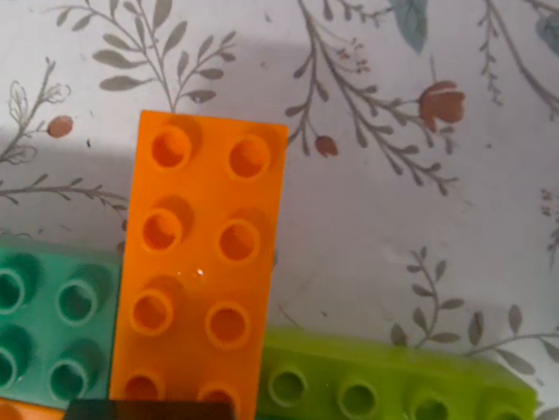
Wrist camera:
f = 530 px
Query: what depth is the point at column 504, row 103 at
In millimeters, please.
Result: 158 mm
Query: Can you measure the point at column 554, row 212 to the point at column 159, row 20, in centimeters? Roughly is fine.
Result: 12 cm
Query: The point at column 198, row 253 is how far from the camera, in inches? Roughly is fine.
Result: 5 in
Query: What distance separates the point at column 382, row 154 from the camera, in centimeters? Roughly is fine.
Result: 16 cm
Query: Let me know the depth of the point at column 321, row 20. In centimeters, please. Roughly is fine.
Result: 15 cm
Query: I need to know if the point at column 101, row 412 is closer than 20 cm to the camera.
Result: yes
